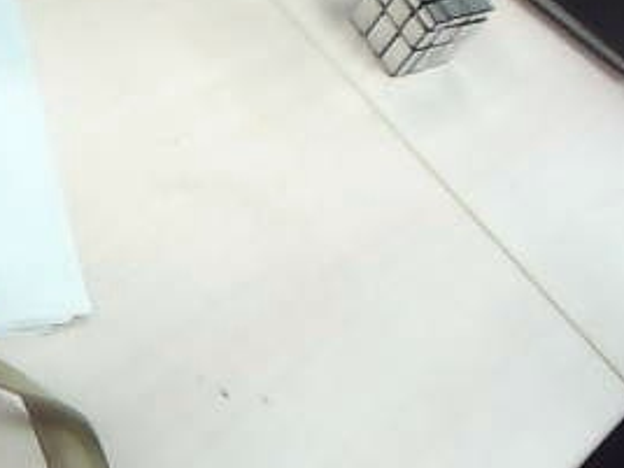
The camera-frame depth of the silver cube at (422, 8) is 0.694 meters.
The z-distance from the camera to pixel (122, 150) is 0.602 meters.
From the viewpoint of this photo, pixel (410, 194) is 0.684 meters away.
